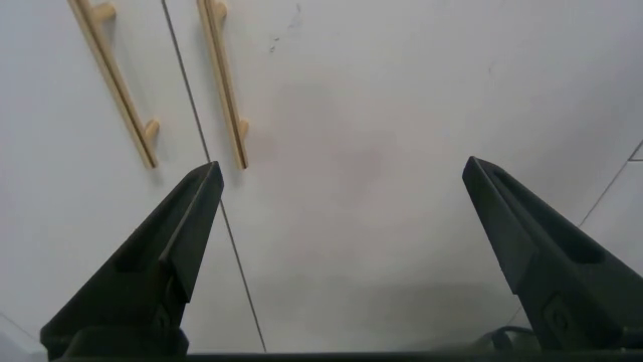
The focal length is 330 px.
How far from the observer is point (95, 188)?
0.956 feet

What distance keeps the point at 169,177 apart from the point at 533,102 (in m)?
0.310

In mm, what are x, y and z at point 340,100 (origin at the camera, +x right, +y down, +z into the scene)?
(13, -63, 243)

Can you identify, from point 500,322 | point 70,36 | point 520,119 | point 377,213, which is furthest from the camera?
point 500,322

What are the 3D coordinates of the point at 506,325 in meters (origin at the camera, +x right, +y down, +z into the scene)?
(0.289, 0.223, 0.499)

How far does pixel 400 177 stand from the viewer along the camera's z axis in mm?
295

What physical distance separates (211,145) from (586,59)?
0.950 feet

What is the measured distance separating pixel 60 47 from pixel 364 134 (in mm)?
221

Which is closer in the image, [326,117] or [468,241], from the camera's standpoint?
[326,117]

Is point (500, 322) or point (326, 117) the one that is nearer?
point (326, 117)

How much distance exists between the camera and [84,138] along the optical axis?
10.11 inches

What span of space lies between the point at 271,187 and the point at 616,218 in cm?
36.8

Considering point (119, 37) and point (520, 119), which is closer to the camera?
point (119, 37)

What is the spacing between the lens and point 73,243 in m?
0.341

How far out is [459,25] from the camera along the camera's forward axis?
0.211 meters

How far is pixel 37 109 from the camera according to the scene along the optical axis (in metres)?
0.239

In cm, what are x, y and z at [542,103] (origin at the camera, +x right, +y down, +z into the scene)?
(17.2, -6.3, 25.0)

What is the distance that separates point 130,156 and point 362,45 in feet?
0.687

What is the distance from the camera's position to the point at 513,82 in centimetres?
23.8

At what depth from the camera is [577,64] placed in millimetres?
231

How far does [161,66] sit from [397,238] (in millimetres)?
273

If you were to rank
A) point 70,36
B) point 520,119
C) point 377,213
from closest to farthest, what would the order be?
point 70,36 < point 520,119 < point 377,213

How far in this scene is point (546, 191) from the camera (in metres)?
0.313
